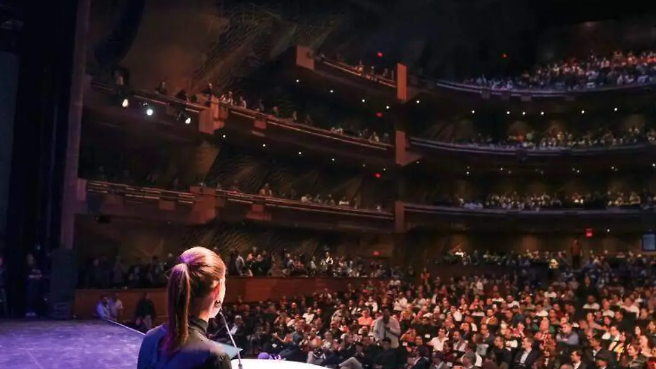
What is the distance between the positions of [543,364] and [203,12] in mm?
14153

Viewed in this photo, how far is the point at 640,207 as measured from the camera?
20.1 metres

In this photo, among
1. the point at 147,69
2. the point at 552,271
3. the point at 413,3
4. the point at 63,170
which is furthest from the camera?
the point at 413,3

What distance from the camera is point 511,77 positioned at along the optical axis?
999 inches

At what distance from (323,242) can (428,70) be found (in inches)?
356

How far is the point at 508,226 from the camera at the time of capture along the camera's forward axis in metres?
22.8

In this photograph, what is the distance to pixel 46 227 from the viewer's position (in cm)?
1192

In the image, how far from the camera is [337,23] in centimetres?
2117

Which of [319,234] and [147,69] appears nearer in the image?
[147,69]

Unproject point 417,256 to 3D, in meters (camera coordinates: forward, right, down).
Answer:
(23.03, 3.77, 3.06)

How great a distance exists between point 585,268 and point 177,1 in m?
15.3

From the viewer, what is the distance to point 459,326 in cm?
1096

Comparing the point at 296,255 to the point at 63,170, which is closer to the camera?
the point at 63,170

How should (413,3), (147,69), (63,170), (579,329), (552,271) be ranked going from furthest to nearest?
(413,3) > (552,271) > (147,69) > (63,170) > (579,329)

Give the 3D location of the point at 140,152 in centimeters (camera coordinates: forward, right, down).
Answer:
(1602, -538, -88)

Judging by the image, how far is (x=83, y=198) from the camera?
12567 millimetres

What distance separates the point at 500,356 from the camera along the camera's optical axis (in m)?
8.03

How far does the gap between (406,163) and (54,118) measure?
13087 millimetres

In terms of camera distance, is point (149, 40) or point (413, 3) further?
point (413, 3)

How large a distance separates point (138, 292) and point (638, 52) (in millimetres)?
22582

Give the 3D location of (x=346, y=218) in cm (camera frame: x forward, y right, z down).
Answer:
(1954, 65, 124)

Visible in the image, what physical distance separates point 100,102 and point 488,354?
10336mm

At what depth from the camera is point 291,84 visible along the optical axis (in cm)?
1962
